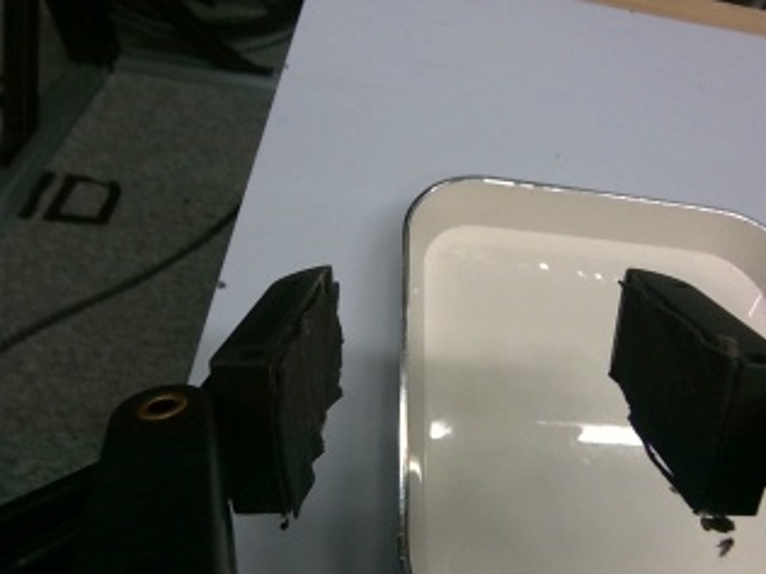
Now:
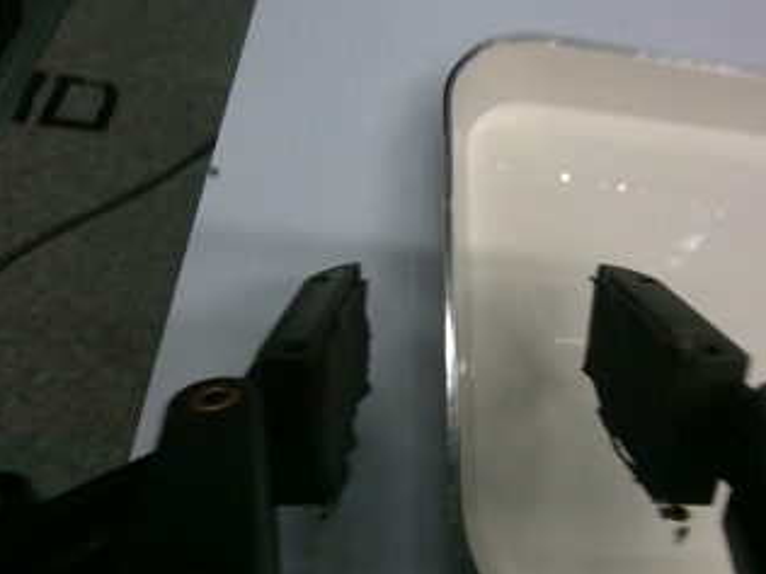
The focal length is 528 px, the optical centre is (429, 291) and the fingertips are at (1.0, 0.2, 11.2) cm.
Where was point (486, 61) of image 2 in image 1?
[439, 195]
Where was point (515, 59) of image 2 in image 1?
[462, 193]
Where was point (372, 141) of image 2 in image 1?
[348, 259]
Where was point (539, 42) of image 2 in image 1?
[480, 182]
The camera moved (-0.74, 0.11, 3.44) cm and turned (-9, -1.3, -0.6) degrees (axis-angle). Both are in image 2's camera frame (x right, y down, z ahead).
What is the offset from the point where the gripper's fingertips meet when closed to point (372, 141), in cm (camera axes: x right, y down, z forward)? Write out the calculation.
Match in image 1: (348, 259)
Lens distortion: small
Without the rotation = (348, 259) rotated by (9, 1.3, 0.6) degrees = (359, 174)
Parallax in y = 174 - 141 = 33 px
Pixels from centre = 174 - 291 = -117 px
Depth = (focal length * move down - pixels from centre * move ahead) / parallax = (528 * 0.11 - (-117) * 3.44) / 33 = (58.08 - (-402.48)) / 33 = 460.56 / 33 = 14.0 cm
Right of the camera = (x - centre x) * depth / focal length = (372 - 429) * 14.0 / 528 = -1.5 cm
Down from the camera = (y - centre y) * depth / focal length = (141 - 291) * 14.0 / 528 = -4.0 cm
Offset = (right, down, depth) - fingertips = (-1.5, -4.0, 14.0) - (1.0, 0.2, 11.2) = (-2.5, -4.2, 2.8) cm
Between the fingers? no
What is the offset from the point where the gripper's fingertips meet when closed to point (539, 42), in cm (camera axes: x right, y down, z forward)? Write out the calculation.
Match in image 1: (480, 182)
Lens distortion: small
Without the rotation = (480, 182) rotated by (9, 1.3, 0.6) degrees = (496, 92)
Parallax in y = 92 - 42 = 50 px
Pixels from centre = 92 - 291 = -199 px
Depth = (focal length * move down - pixels from centre * move ahead) / parallax = (528 * 0.11 - (-199) * 3.44) / 50 = (58.08 - (-684.56)) / 50 = 742.64 / 50 = 14.9 cm
Right of the camera = (x - centre x) * depth / focal length = (539 - 429) * 14.9 / 528 = 3.1 cm
Down from the camera = (y - centre y) * depth / focal length = (42 - 291) * 14.9 / 528 = -7.0 cm
Offset = (right, down, depth) - fingertips = (3.1, -7.0, 14.9) - (1.0, 0.2, 11.2) = (2.1, -7.2, 3.7) cm
Between the fingers? no
